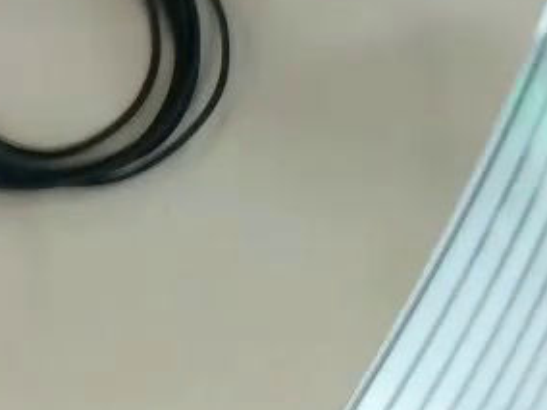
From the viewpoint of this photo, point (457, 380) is 23 inches away.
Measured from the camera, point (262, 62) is 15 inches away.
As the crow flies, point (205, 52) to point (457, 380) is 15 inches.
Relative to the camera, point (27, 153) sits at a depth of 13 inches.
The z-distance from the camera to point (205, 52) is 14 inches.
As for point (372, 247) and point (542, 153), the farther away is point (542, 153).
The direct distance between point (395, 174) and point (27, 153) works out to 8 inches.
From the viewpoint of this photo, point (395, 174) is 16 inches away.
